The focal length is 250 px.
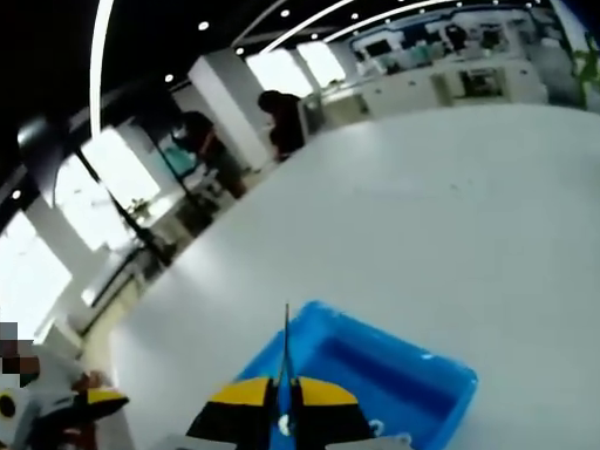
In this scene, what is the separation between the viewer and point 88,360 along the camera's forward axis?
6.391 feet

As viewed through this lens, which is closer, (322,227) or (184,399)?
(184,399)

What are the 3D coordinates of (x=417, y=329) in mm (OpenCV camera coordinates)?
(116, 97, 205)

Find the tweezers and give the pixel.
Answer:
(286,349)

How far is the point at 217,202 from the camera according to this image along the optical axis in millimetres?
2361

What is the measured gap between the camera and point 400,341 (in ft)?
0.499

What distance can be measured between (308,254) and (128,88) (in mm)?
3976

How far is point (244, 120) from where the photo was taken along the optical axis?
3579 mm

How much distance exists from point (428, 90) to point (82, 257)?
494.1cm

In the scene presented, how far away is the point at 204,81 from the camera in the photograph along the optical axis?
3.350 meters

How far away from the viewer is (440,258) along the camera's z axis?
26.0cm

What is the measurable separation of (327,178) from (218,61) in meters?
3.787

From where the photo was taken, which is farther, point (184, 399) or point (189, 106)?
point (189, 106)

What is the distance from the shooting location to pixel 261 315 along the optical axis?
0.324 m

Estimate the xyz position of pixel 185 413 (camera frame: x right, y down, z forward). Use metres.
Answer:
(-0.143, 0.236, 0.223)

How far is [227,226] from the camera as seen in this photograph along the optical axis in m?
0.686

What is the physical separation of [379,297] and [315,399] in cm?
20.5

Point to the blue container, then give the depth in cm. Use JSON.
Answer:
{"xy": [379, 383], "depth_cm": 17.5}

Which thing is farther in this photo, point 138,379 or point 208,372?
point 138,379
